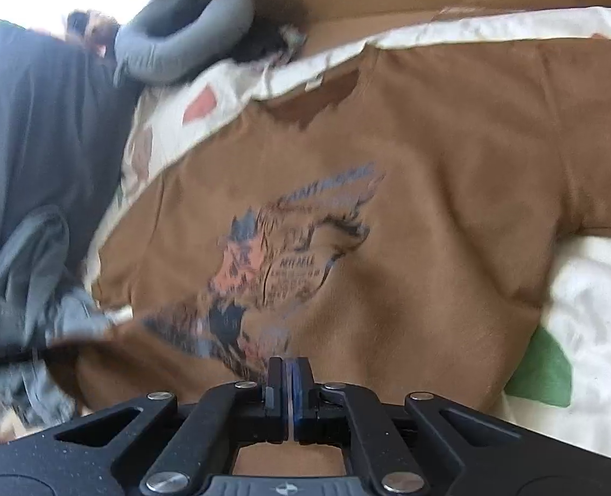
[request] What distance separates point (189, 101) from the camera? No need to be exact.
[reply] About 65 cm.
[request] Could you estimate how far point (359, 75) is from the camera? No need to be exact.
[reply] About 46 cm.
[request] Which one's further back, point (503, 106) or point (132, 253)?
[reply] Point (132, 253).
